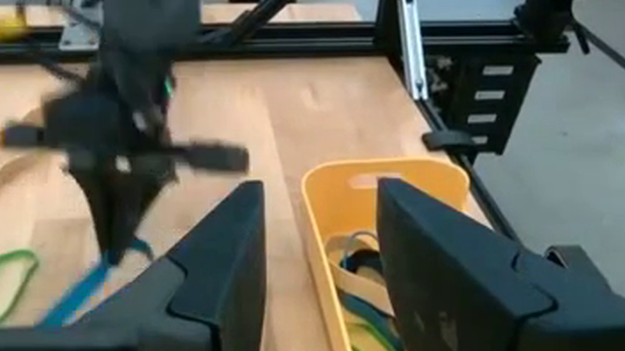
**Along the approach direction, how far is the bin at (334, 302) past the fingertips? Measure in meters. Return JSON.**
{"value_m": 0.200}

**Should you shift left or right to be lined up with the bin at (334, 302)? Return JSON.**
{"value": "right"}

